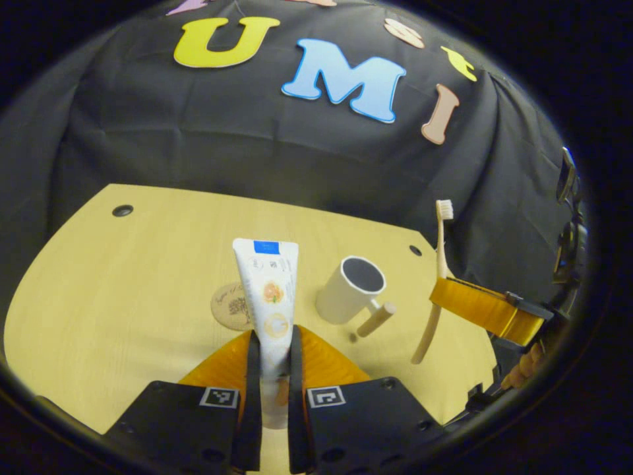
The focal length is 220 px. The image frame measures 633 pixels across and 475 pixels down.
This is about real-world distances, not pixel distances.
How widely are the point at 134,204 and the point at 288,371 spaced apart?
2.092ft

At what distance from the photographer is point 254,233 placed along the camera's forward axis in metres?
0.516

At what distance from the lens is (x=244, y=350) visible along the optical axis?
100 millimetres

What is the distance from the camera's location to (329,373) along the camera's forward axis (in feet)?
0.271

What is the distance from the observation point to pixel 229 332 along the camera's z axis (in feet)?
0.895

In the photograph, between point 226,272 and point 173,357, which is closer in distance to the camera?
point 173,357

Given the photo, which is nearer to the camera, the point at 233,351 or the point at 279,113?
the point at 233,351

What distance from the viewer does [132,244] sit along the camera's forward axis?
32.9 centimetres

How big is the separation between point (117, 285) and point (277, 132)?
0.665 m

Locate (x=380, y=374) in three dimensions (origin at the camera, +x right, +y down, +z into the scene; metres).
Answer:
(0.133, 0.273, 0.293)

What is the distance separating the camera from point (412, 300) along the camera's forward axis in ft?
1.637

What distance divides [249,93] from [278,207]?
460 mm

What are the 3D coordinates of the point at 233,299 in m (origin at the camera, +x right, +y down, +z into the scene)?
(-0.139, 0.121, 0.326)

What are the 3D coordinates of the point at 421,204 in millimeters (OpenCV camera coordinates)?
(510, -174, 911)

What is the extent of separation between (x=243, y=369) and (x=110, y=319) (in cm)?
29.8

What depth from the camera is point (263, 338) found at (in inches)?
4.08

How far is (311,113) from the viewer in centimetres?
59.5

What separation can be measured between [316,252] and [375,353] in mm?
313

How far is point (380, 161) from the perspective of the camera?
2.446 ft

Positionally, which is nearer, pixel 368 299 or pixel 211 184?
pixel 368 299

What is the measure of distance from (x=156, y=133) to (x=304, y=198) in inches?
24.91

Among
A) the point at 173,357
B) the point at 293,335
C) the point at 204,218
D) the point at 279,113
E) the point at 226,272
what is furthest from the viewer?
the point at 279,113

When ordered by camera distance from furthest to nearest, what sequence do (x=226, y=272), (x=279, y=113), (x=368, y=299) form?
(x=279, y=113), (x=226, y=272), (x=368, y=299)
